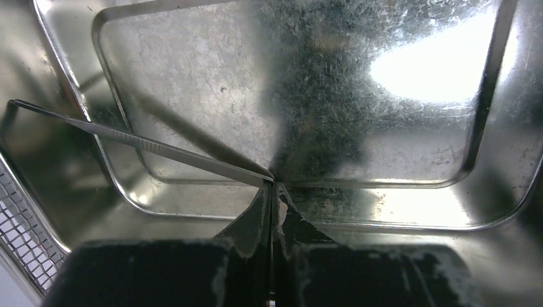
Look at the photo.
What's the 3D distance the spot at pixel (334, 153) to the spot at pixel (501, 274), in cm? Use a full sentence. The spot at pixel (334, 153) and the spot at pixel (501, 274) are 9.1 cm apart.
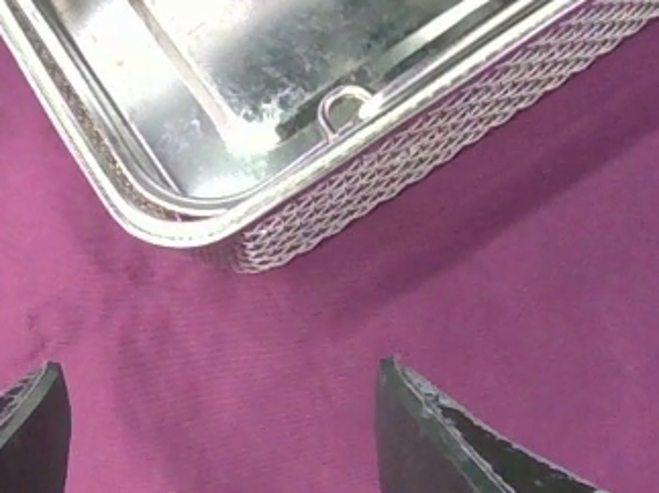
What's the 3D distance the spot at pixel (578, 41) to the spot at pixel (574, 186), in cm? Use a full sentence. The spot at pixel (578, 41) and the spot at pixel (574, 186) are 4.6 cm apart.
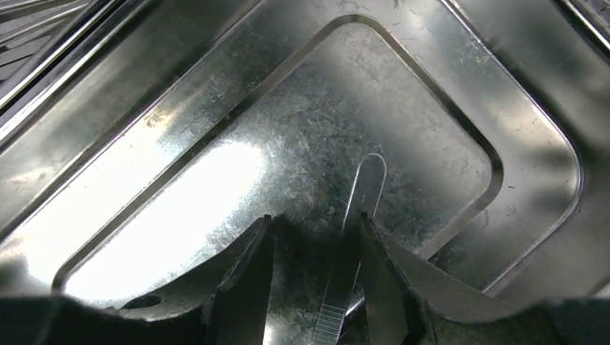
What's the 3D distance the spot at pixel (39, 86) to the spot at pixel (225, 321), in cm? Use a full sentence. The spot at pixel (39, 86) and the spot at pixel (225, 321) are 9.9 cm apart.
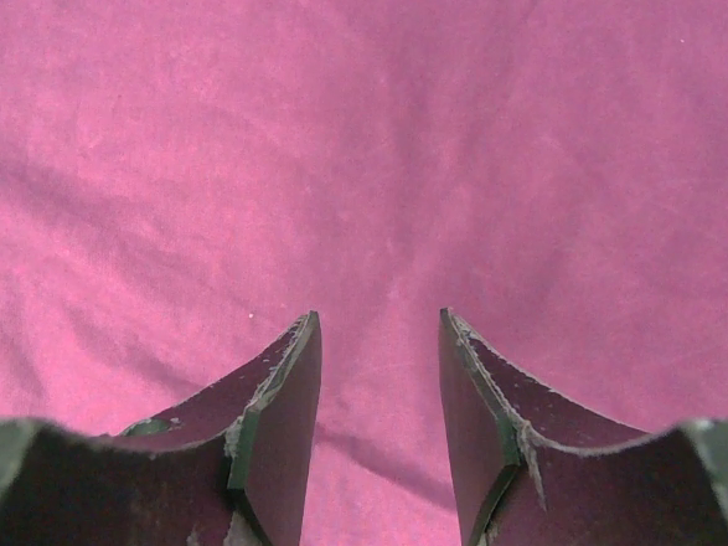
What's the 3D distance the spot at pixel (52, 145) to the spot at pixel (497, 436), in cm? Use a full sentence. The spot at pixel (52, 145) and the spot at pixel (497, 436) are 22.5 cm apart.
